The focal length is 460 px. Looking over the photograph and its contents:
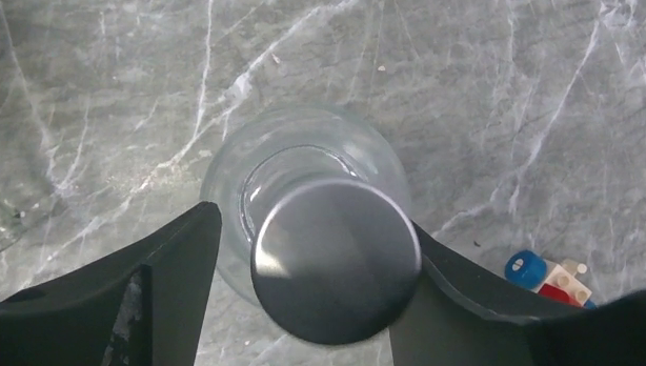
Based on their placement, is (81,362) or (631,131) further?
(631,131)

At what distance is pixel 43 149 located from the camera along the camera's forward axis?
311 millimetres

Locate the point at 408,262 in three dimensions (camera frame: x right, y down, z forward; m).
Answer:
(0.017, 0.015, 0.091)

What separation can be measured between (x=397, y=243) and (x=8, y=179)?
319 mm

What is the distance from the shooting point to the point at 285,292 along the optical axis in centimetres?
9.0

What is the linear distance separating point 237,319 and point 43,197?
0.16m

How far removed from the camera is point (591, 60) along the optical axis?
0.35 m

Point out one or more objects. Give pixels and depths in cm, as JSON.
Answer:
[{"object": "bottle", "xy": [336, 268], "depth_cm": 9.0}]

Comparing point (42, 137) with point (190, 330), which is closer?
point (190, 330)

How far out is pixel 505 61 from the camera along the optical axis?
1.117 ft

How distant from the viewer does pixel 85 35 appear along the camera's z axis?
312 mm

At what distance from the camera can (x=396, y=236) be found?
0.298ft

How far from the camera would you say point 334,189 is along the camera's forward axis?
9.0 cm

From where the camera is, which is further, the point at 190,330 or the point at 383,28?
the point at 383,28

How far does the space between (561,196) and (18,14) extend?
0.42 metres

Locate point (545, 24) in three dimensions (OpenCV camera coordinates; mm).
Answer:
(169, -121, 343)

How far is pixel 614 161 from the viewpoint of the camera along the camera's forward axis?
0.35 meters

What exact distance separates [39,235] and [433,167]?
28.3 cm
